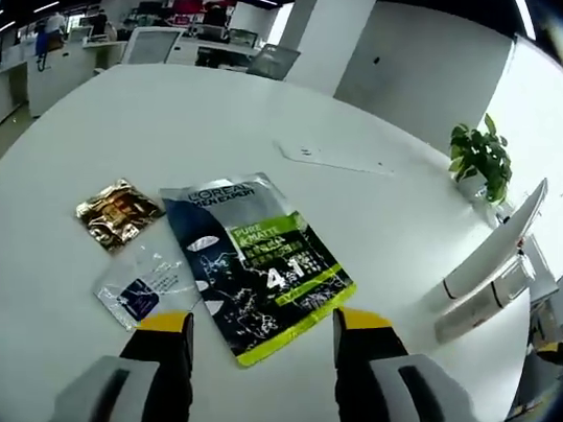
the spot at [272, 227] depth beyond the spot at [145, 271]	6.7cm
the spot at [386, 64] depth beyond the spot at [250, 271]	216.5cm
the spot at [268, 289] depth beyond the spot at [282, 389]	4.8cm
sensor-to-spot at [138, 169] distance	19.0cm
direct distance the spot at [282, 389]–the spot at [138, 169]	23.1cm
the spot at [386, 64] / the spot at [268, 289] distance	337.3cm
